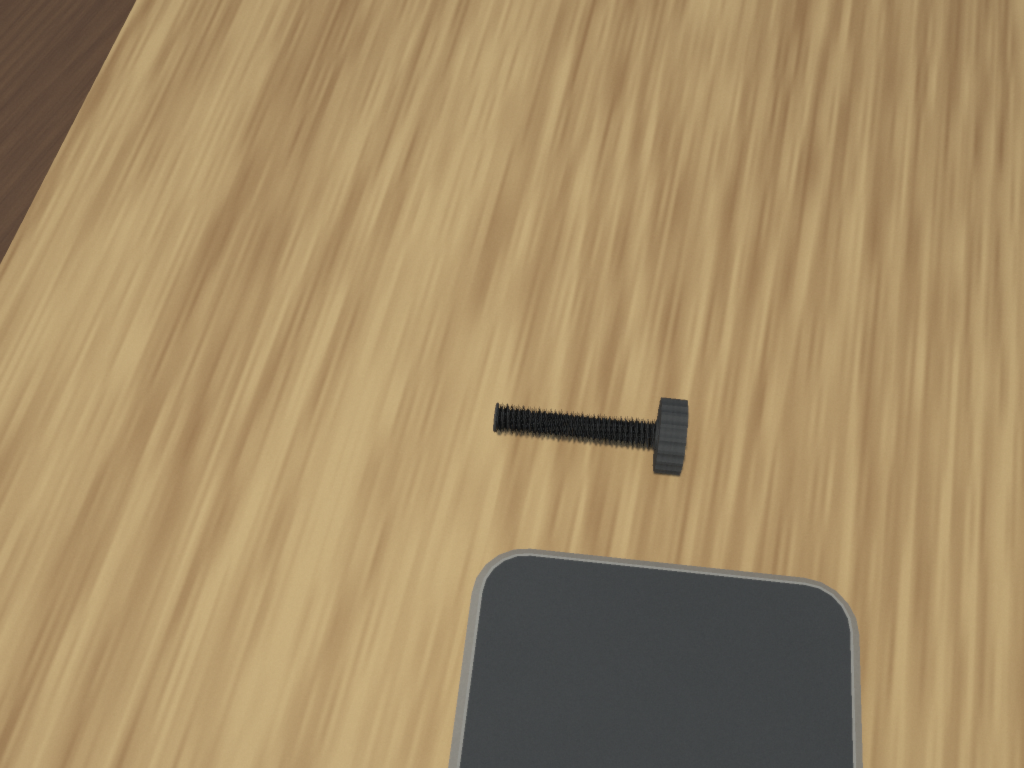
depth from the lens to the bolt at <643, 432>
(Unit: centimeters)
23.0
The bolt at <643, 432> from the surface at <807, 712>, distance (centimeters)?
5.8
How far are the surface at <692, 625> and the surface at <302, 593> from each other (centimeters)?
7.1
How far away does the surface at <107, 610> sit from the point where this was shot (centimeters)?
22.3
